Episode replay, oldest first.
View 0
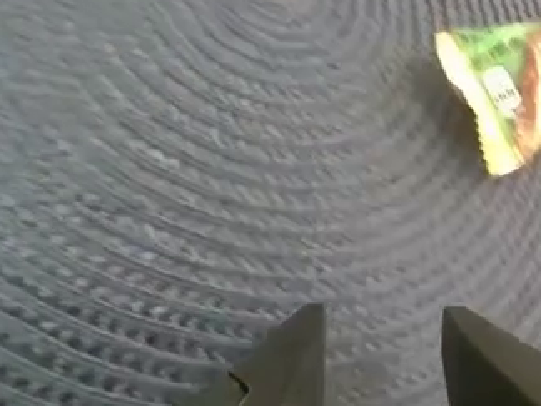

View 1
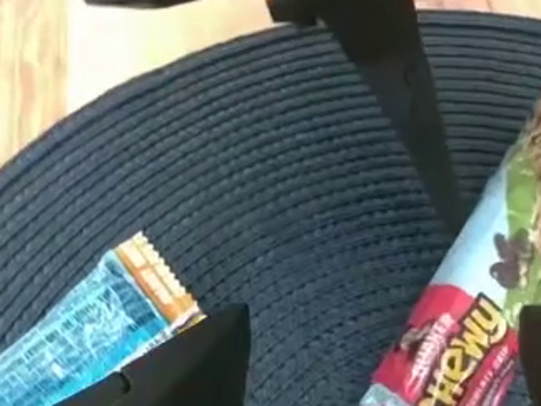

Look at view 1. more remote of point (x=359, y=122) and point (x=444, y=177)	Point (x=359, y=122).
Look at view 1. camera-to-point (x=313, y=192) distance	7.0 inches.
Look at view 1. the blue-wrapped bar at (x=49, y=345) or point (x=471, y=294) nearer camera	Point (x=471, y=294).
